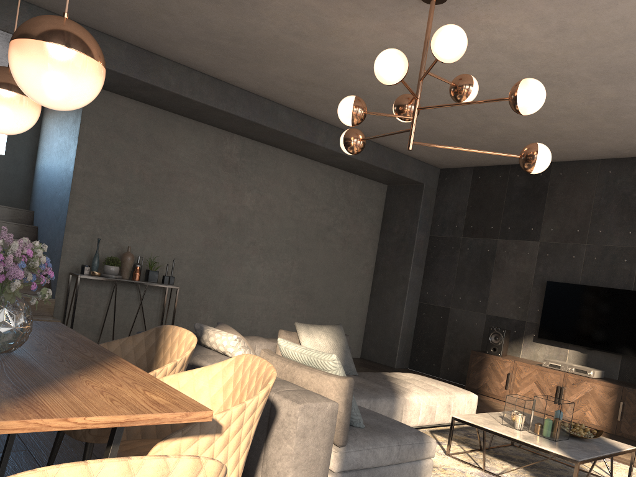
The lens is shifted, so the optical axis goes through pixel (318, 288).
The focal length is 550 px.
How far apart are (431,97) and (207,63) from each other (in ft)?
7.25

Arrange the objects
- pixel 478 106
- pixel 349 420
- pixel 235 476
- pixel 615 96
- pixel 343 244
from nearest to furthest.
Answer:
pixel 235 476, pixel 349 420, pixel 615 96, pixel 478 106, pixel 343 244

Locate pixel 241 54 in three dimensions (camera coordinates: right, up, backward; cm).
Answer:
(-69, 213, -499)

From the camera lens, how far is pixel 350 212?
818 cm

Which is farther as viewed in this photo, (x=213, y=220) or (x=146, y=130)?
(x=213, y=220)

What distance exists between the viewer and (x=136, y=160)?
6.05m

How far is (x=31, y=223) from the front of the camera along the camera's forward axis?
263 inches

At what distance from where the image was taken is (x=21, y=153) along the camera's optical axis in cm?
679

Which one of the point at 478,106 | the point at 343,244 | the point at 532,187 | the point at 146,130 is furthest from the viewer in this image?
the point at 343,244

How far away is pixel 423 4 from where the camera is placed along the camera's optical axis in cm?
362

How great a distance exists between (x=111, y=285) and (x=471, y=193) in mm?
4957

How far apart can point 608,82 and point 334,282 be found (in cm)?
458

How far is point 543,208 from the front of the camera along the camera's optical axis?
6938 mm

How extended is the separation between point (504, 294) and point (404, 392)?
11.1 ft

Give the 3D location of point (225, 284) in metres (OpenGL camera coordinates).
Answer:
(-1.18, 0.06, -6.95)

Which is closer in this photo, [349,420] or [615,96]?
[349,420]

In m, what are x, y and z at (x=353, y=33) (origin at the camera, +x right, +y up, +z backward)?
(0.27, 1.96, -4.20)

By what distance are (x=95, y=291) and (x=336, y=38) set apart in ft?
11.8

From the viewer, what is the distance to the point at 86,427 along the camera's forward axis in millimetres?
1273

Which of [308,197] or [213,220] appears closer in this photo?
[213,220]

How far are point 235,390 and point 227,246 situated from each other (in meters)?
4.94

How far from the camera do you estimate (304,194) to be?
7.59 meters

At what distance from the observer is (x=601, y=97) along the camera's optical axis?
4677mm
